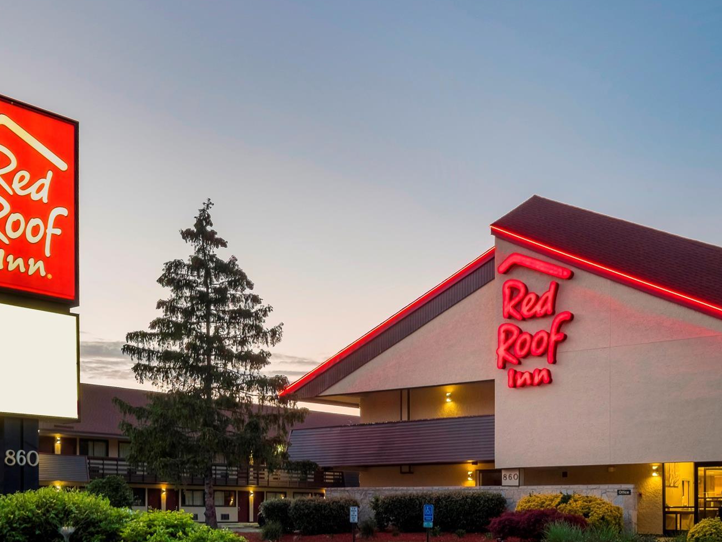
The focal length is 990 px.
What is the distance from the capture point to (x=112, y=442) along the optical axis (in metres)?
62.6

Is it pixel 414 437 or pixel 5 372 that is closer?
pixel 5 372

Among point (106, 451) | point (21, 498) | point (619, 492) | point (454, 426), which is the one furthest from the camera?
point (106, 451)

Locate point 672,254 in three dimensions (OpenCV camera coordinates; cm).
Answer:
(1152, -63, 3609)

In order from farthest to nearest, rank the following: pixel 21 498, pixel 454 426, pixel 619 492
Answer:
pixel 454 426 → pixel 619 492 → pixel 21 498

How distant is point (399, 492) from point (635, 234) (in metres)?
13.5

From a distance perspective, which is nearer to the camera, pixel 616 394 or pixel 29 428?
pixel 29 428

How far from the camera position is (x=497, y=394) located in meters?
36.8

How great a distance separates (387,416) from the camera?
42940mm

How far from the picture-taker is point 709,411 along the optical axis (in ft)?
102

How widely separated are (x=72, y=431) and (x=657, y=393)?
3701 cm

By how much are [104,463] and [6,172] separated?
46.9 metres

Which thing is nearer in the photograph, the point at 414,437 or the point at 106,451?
the point at 414,437

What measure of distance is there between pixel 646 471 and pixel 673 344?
5538mm

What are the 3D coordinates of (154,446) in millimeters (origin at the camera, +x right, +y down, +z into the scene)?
(-8556, 7300, 41552)

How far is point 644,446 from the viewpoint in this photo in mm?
32471

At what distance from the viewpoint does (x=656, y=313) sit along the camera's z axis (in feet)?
108

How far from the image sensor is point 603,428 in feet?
110

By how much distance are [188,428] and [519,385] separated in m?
14.3

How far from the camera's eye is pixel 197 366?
138ft

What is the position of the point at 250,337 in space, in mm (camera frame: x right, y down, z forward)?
(-4750, 2865, 43017)

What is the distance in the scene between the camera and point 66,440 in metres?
60.0

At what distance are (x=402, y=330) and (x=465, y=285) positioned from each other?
11.8ft
